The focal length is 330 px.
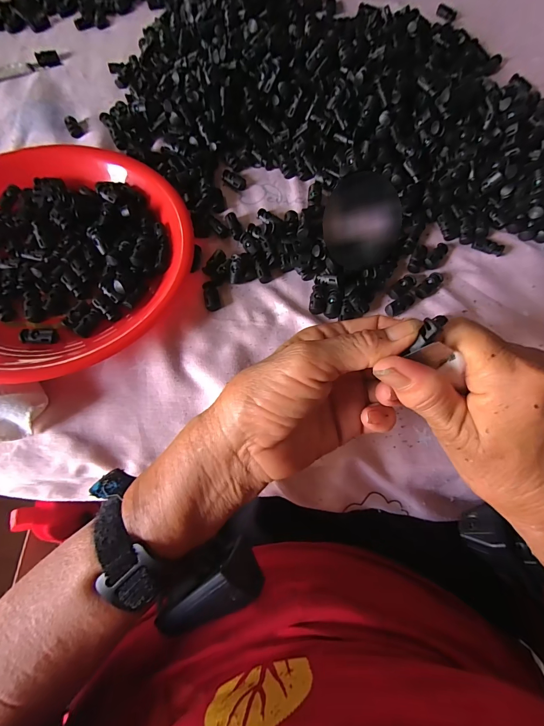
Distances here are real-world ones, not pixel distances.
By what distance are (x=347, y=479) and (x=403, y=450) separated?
52 millimetres

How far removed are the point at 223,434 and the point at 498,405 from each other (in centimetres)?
13.5

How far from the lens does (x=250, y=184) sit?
36.5 centimetres

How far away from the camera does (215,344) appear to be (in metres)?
0.303

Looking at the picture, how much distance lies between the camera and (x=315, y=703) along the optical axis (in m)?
0.152

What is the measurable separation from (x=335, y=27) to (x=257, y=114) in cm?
18.9

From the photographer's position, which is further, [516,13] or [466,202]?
[516,13]

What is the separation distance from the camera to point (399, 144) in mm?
341

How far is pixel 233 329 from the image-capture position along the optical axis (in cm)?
30.9

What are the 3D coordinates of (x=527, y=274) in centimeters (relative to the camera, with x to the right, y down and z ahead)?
(24.7, -8.5, 32.0)

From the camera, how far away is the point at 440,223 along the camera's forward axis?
335 mm

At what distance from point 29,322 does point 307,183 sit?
1.009 ft

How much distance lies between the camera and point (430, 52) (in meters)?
0.392

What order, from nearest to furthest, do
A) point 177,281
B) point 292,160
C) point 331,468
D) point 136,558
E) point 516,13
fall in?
1. point 136,558
2. point 331,468
3. point 177,281
4. point 292,160
5. point 516,13

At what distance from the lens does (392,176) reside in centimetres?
33.7

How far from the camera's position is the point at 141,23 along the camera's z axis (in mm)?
452

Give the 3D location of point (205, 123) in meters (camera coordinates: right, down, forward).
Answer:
(-0.072, -0.261, 0.361)

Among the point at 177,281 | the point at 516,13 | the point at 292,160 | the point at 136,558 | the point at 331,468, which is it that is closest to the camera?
the point at 136,558

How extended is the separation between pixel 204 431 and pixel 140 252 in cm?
21.0

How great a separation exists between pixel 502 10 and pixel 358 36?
0.205m

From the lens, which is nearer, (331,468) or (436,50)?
(331,468)

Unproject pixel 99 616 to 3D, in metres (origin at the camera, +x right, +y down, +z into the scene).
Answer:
(-0.093, 0.136, 0.178)

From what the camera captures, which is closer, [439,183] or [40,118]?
[439,183]
